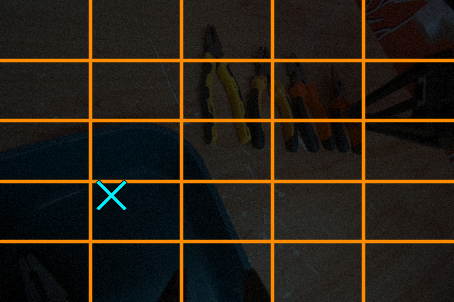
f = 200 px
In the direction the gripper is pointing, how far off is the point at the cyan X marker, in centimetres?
9
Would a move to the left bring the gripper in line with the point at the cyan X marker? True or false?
true
